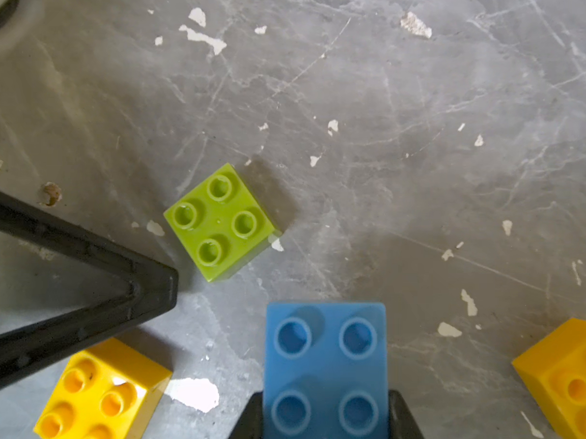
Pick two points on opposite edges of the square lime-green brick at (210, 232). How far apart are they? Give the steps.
Actual size ≈ 3.1 cm
Endpoints: (187, 250), (255, 199)
Size in pixels = √((255 - 187)² + (250 - 199)²) = 85 px
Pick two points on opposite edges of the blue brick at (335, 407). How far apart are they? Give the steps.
Actual size ≈ 2.9 cm
Endpoints: (263, 407), (387, 407)
Size in pixels = 387 - 263 = 124 px
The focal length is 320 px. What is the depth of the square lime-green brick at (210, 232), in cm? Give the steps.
Distance = focal length · actual size / size in pixels = 320 · 3.1 / 85 = 11.7 cm
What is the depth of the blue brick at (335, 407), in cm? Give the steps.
Distance = focal length · actual size / size in pixels = 320 · 2.9 / 124 = 7.5 cm
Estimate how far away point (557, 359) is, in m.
0.119
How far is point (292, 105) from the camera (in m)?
0.145
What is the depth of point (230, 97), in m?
0.145
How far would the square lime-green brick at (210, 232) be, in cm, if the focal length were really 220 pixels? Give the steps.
Distance = focal length · actual size / size in pixels = 220 · 3.1 / 85 = 8.0 cm
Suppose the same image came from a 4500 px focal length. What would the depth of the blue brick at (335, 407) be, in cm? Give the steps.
Distance = focal length · actual size / size in pixels = 4500 · 2.9 / 124 = 105.2 cm
